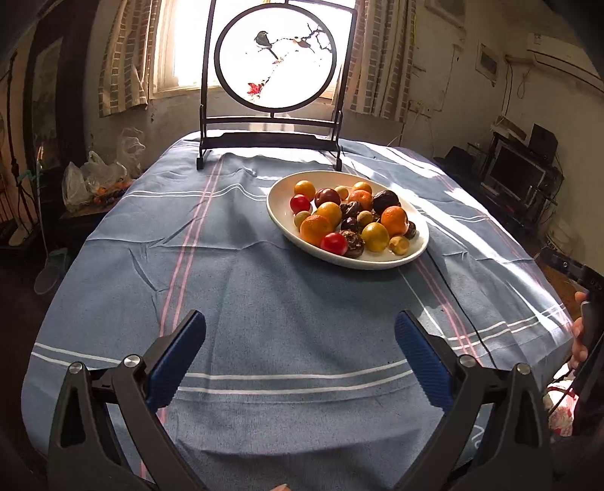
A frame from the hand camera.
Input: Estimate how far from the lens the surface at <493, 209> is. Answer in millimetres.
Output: 867
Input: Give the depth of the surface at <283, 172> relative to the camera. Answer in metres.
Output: 0.502
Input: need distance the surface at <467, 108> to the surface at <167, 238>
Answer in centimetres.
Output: 185.4
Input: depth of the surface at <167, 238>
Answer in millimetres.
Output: 286
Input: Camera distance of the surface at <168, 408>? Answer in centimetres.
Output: 13.1
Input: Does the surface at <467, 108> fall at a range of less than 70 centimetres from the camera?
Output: Nope.
